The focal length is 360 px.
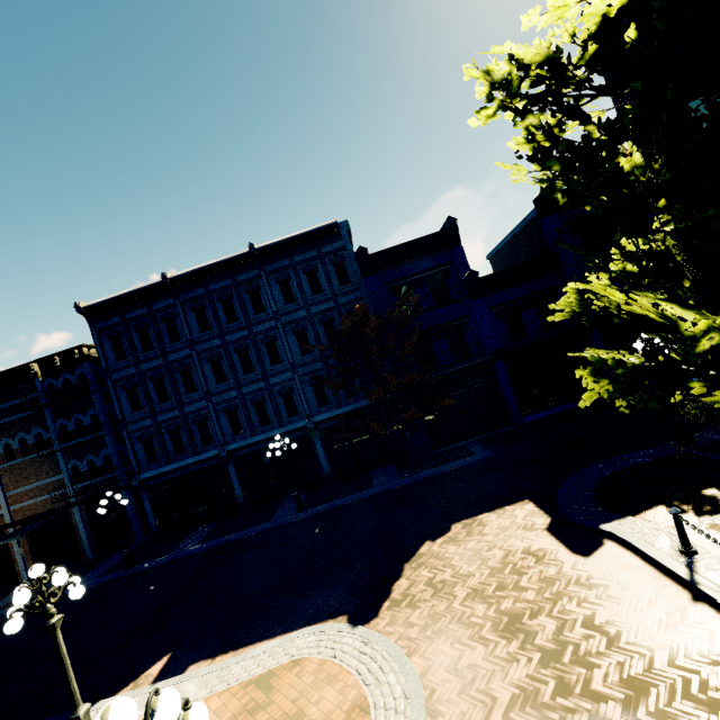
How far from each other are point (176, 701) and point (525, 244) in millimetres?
24746

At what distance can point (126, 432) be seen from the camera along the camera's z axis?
19906 mm

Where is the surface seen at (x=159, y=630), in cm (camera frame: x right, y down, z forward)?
(-597, 804, 1070)

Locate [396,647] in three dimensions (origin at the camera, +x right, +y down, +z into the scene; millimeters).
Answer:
(716, 5633, 7055)

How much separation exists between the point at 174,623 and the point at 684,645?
1226 centimetres

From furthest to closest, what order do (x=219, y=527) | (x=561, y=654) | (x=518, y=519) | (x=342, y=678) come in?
(x=219, y=527), (x=518, y=519), (x=342, y=678), (x=561, y=654)

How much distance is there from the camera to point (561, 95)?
650cm

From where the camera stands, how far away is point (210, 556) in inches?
601

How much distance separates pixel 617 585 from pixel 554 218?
1786 cm

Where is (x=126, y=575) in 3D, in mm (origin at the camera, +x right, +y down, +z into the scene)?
(-10340, 9542, 15945)

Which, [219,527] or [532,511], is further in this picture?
[219,527]

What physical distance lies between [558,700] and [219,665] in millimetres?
6928

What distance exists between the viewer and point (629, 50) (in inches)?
231

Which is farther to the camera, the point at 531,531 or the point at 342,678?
the point at 531,531

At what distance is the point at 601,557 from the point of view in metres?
7.71

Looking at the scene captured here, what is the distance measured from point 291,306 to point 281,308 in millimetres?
569

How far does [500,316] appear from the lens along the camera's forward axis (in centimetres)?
1923

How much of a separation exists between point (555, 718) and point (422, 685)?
208 centimetres

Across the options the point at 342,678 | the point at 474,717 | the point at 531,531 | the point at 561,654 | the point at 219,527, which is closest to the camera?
the point at 474,717

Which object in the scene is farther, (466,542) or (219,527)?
(219,527)

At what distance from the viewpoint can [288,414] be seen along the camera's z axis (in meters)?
19.9

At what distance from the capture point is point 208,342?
2000 centimetres

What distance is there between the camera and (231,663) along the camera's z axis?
801 cm
